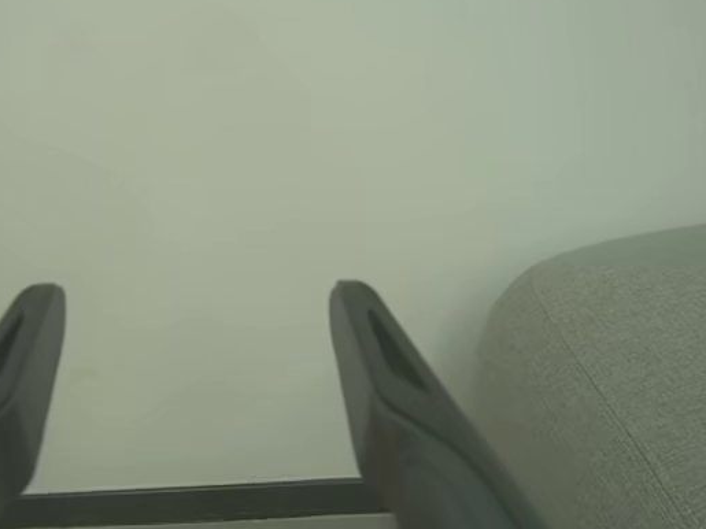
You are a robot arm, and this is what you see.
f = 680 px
Which is nearest the camera out of the spot at <82, 67> and the spot at <418, 269>?
A. the spot at <418, 269>
B. the spot at <82, 67>
B. the spot at <82, 67>
Find out if the spot at <660, 450> is farther than 80 cm from the camera
A. Yes
B. No
B. No
Range to the spot at <66, 39>?
A. 24.7 cm
B. 49.7 cm
B. 49.7 cm
Which has more distance from the camera: the spot at <174, 80> or the spot at <215, 335>?
A. the spot at <215, 335>
B. the spot at <174, 80>
A. the spot at <215, 335>
What distance separates the spot at <384, 110> from the camera?
A. 53.5 cm
B. 30.2 cm
A. 53.5 cm
